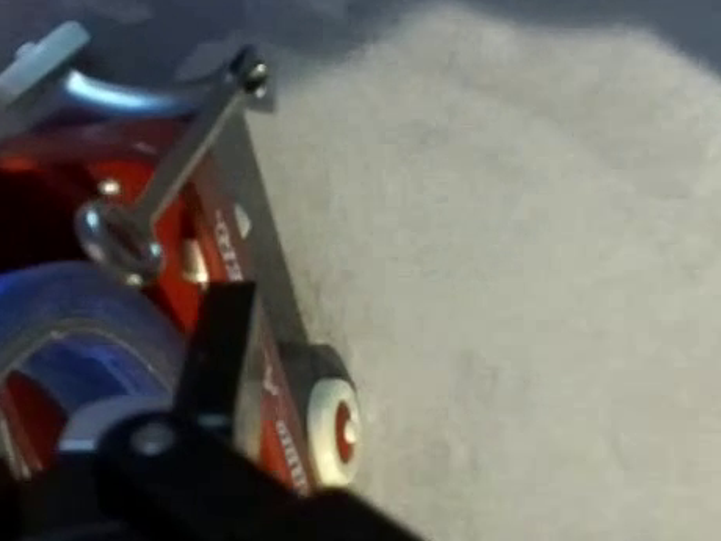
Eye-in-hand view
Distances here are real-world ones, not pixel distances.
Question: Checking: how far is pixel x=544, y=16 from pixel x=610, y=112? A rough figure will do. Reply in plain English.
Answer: About 2 centimeters, straight-line.

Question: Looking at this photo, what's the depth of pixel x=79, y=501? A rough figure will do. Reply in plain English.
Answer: 12 centimeters.

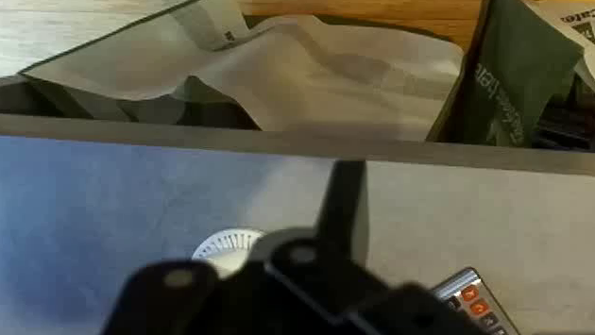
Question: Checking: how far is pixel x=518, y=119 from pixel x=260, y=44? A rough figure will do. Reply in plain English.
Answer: About 41 centimeters, straight-line.

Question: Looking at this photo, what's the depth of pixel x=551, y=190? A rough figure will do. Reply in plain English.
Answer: 54 centimeters.

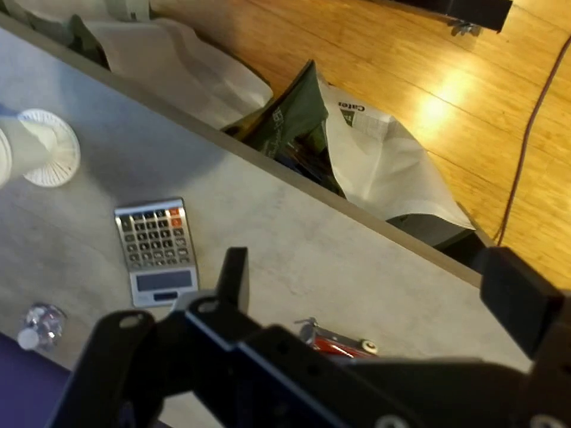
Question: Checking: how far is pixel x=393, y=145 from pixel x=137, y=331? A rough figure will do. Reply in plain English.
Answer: About 107 centimeters, straight-line.

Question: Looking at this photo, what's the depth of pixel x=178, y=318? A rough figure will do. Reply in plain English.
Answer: 12 centimeters.

